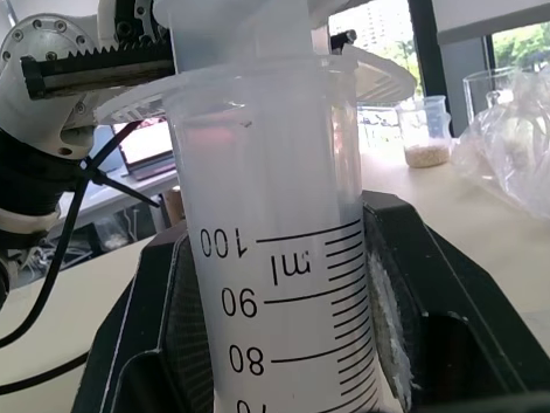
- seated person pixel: Not in the image.
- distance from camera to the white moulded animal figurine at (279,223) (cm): Not in view.
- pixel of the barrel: (278,274)
